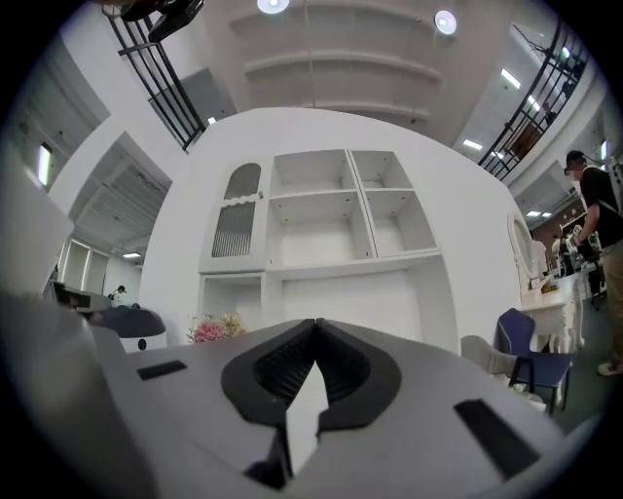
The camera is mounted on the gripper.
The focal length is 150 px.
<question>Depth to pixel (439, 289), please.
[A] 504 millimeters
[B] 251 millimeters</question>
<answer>A</answer>
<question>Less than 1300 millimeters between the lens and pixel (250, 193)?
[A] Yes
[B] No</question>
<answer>A</answer>
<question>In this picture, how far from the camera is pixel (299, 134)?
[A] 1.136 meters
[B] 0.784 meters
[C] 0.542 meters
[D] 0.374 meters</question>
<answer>A</answer>
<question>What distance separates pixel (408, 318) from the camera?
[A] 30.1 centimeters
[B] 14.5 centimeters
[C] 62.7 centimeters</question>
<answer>C</answer>
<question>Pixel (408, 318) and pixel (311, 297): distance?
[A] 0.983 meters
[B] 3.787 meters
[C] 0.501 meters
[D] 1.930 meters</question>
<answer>C</answer>
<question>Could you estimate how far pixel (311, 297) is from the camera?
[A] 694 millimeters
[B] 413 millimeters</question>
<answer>A</answer>
